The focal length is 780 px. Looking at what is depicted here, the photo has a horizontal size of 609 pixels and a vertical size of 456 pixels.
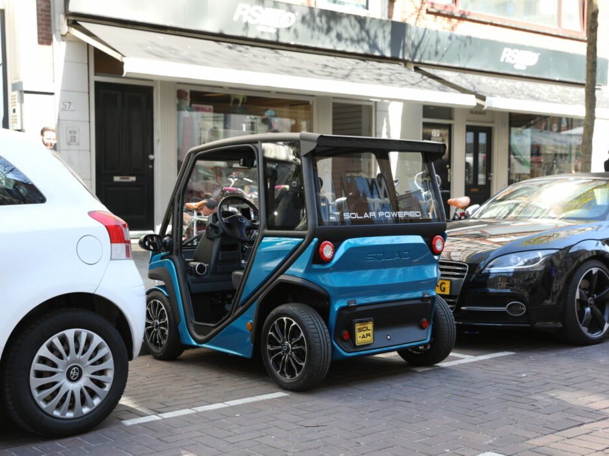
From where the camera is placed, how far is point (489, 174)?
1869 cm

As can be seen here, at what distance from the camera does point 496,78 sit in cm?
1716

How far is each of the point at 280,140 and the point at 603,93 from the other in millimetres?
17036

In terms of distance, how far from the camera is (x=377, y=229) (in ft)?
17.4

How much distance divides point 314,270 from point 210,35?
8.77 m

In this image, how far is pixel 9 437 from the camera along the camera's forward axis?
433cm

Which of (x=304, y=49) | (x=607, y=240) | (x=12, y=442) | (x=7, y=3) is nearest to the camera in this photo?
(x=12, y=442)

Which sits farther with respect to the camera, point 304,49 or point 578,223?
point 304,49

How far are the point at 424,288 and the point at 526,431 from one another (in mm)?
1472

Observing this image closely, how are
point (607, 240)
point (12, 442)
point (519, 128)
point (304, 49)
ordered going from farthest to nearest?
point (519, 128) → point (304, 49) → point (607, 240) → point (12, 442)

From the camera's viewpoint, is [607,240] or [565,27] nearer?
[607,240]

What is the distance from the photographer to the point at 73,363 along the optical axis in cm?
426

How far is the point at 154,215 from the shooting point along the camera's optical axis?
12.8 metres

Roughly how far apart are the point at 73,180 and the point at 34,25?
7917 millimetres

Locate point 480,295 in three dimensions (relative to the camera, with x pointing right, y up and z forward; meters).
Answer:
(1.47, -0.56, 6.49)

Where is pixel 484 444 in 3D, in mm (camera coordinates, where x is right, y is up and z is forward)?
(956, -1147, 4121)

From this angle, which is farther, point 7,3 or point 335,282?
point 7,3

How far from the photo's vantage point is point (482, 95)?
15223 mm

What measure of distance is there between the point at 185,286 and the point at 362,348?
1.57 meters

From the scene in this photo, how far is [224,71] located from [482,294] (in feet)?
20.6

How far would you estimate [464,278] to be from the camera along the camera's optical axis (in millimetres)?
6571

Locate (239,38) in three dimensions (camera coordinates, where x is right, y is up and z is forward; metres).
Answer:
(-1.10, 3.24, 13.33)

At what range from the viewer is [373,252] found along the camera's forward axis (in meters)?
5.27
